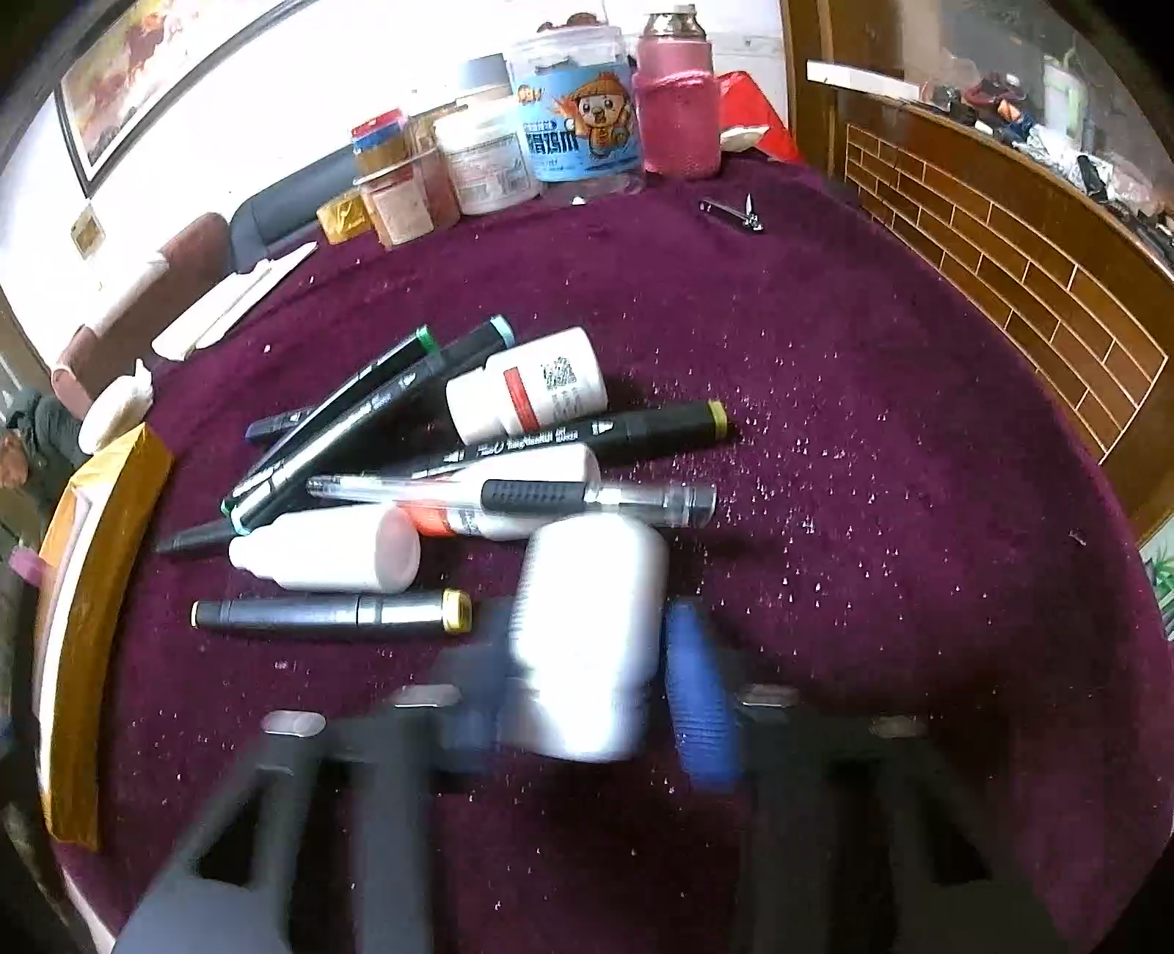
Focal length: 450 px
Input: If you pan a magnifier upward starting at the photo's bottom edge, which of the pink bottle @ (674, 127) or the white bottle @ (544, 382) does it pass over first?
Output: the white bottle
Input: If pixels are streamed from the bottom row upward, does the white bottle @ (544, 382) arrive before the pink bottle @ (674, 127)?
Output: yes
